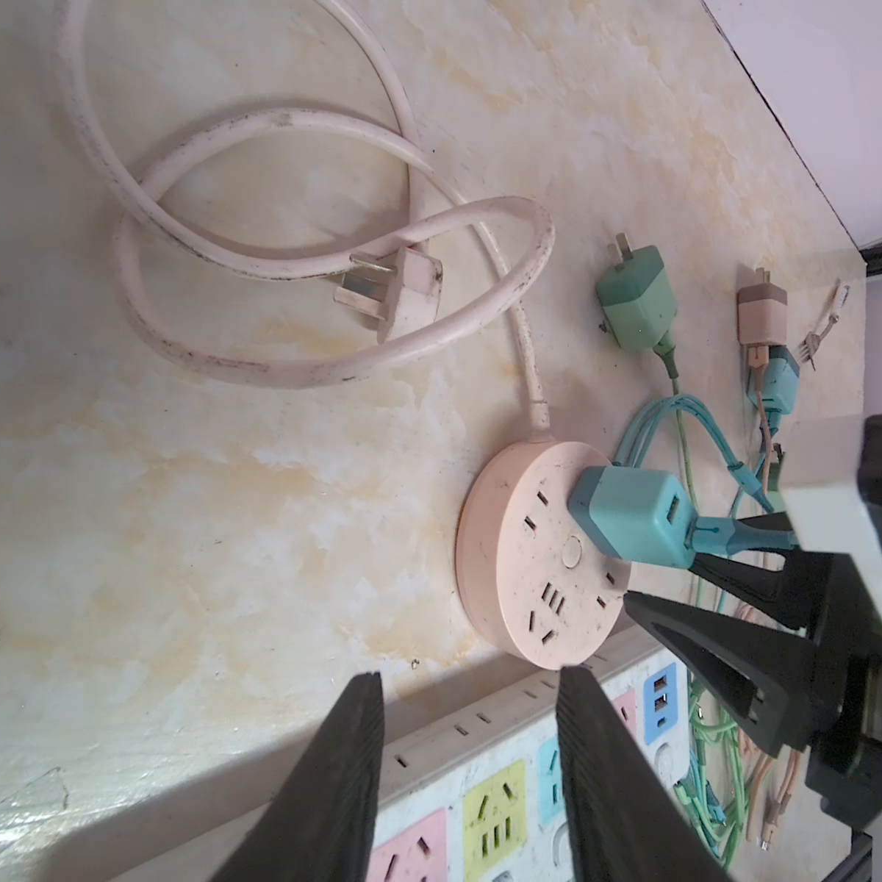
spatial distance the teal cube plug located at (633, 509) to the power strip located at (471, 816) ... 13 cm
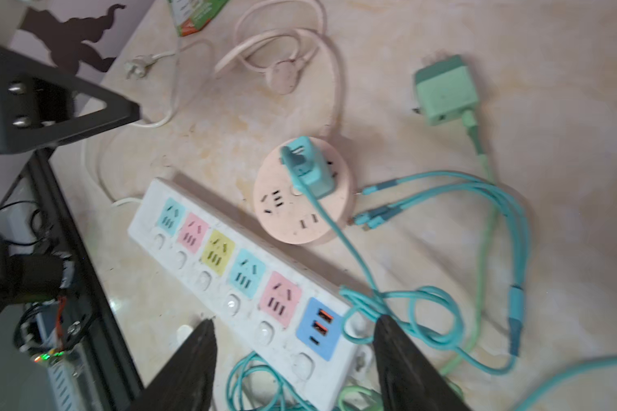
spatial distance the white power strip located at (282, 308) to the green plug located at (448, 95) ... 22 cm
